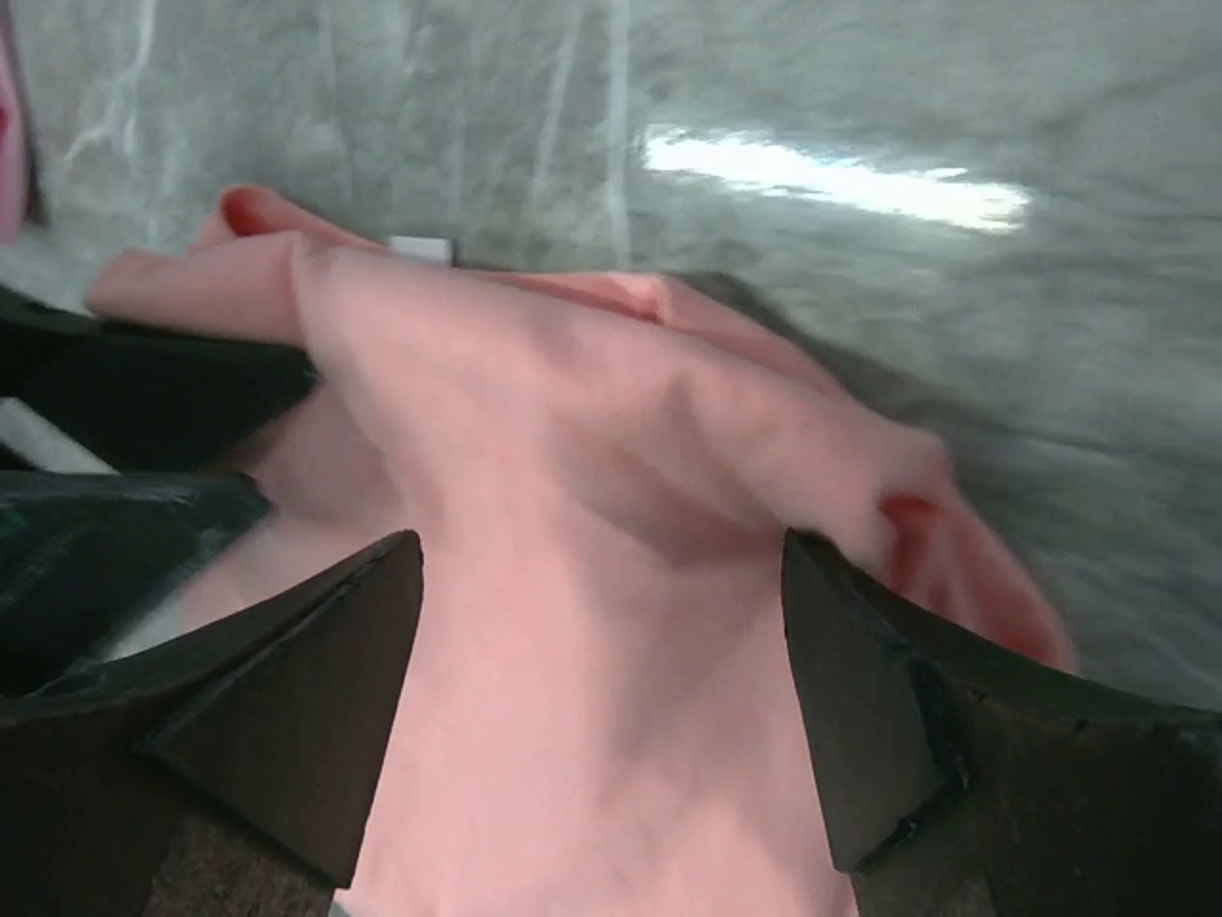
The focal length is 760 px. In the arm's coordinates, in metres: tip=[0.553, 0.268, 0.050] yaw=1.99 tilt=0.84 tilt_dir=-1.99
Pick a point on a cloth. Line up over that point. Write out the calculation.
Cloth: pixel (600, 447)
Going straight down, the gripper lands at: (637, 528)
Gap right in the image: about -0.006 m
Gap up in the image: about 0.017 m
Image right, in the arm's axes = (cos(yaw), sin(yaw)) = (cos(1.99), sin(1.99)) = (-0.407, 0.913)
Image up, in the arm's axes = (-sin(yaw), cos(yaw)) = (-0.913, -0.407)
Move = gap right * image right + gap up * image up = -0.006 * (-0.407, 0.913) + 0.017 * (-0.913, -0.407) = (-0.013, -0.012) m
New position = tip + move = (0.553, 0.268) + (-0.013, -0.012) = (0.540, 0.256) m
Distance to move = sqrt((-0.013)^2 + (-0.012)^2) = 0.018 m
Already lined up (within 0.02 m)? 0.018 < 0.02, so yes
